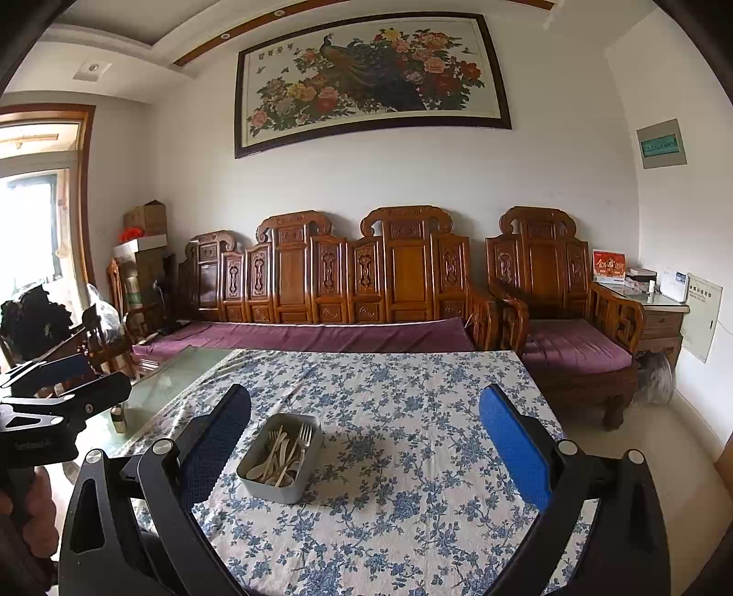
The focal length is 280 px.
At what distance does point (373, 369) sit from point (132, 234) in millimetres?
2144

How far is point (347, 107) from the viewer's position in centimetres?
140.7

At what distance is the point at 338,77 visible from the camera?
1346 mm

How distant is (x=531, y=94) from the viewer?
1.157 meters

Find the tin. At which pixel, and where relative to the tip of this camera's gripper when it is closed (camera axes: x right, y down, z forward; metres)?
(278, 459), offset (-0.177, 0.268, 0.370)

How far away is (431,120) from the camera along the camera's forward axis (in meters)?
1.352

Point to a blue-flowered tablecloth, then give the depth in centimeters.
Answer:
(412, 413), 64.7 centimeters

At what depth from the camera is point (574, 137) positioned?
3.855 ft

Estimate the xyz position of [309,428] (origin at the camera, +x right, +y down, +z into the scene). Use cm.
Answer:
(-12.2, 26.5, 58.3)

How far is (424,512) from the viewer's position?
1.229ft

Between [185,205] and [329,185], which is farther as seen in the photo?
[185,205]

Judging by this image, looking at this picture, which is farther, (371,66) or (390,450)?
(371,66)

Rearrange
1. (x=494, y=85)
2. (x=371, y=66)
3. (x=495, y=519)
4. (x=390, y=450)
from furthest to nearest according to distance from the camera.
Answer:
(x=371, y=66)
(x=494, y=85)
(x=390, y=450)
(x=495, y=519)

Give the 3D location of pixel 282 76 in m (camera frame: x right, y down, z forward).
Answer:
(-0.564, -1.602, 1.386)

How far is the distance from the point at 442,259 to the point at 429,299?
0.235 metres

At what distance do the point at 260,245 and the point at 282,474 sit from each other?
1.567 meters

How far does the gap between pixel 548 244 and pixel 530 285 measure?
28.0 cm

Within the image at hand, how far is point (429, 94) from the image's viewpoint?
129.1cm

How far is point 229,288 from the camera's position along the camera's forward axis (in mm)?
1808
